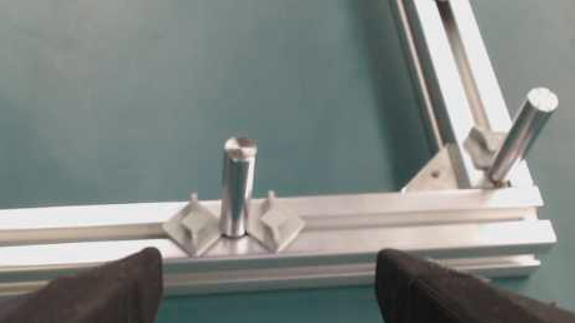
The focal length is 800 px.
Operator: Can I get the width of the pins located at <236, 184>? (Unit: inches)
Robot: 0.5 inches
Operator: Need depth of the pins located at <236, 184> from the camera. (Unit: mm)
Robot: 300 millimetres
